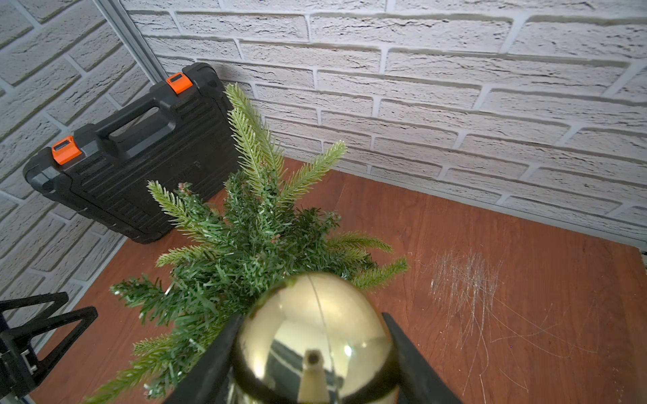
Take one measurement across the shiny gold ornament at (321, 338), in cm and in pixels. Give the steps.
Actual size ≈ 5.0 cm
Edges: (238, 338), (391, 338)
Apparent size = 391 - 238 = 153 px
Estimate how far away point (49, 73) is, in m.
0.469
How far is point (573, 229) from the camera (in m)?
0.478
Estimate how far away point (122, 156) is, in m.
0.440
